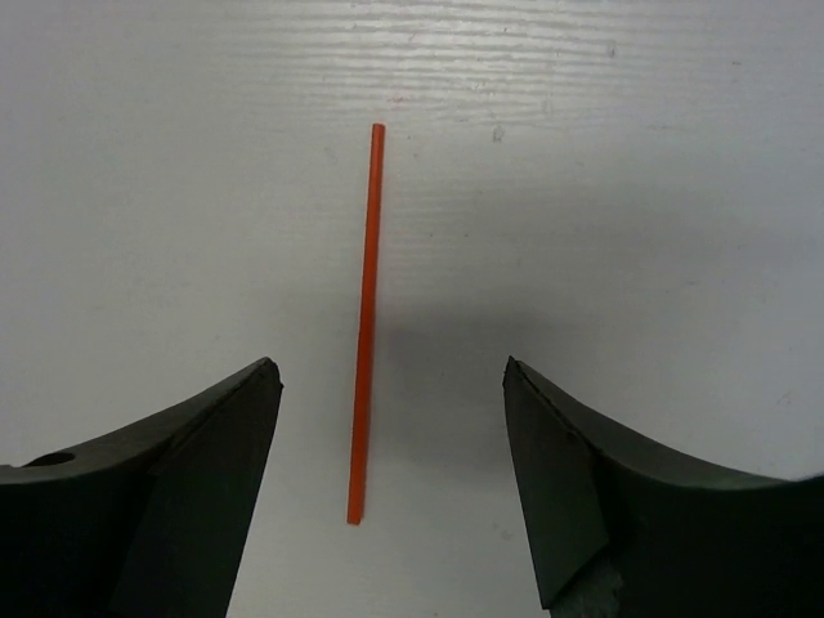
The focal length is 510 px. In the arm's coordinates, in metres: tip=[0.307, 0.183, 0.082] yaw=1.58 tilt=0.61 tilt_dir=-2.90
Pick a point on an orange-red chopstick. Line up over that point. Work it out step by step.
Orange-red chopstick: pixel (379, 131)
Spot straight below the gripper: (423, 309)
Offset right in the picture ≈ -0.017 m
Offset up in the picture ≈ 0.071 m
Picture right, in the arm's axes = (cos(yaw), sin(yaw)) = (cos(1.58), sin(1.58)) = (-0.009, 1.000)
Picture up, in the arm's axes = (-sin(yaw), cos(yaw)) = (-1.000, -0.009)
Move = offset right · picture right + offset up · picture up = -0.017 · (-0.009, 1.000) + 0.071 · (-1.000, -0.009) = (-0.071, -0.018) m
Target = tip + move = (0.307, 0.183) + (-0.071, -0.018) = (0.236, 0.165) m
Length of the move = √((-0.071)² + (-0.018)²) = 0.073 m
Already lined up (within 0.02 m)? 0.073 ≥ 0.02, so no
